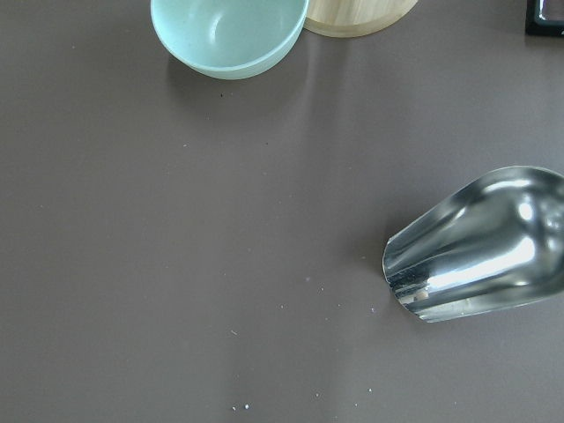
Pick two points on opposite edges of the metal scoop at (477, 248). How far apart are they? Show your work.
Actual span ≈ 9.6 cm
Edge pixels: (465, 186), (490, 311)
Span in the image = √((490 - 465)² + (311 - 186)²) = 127 px
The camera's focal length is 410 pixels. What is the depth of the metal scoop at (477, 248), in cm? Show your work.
Depth = focal length × actual span / span in the image = 410 × 9.6 / 127 = 31.0 cm
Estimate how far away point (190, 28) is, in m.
0.372
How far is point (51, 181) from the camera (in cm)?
39.6
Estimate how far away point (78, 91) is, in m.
0.406
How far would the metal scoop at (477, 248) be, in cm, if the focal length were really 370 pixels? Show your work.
Depth = focal length × actual span / span in the image = 370 × 9.6 / 127 = 28.0 cm
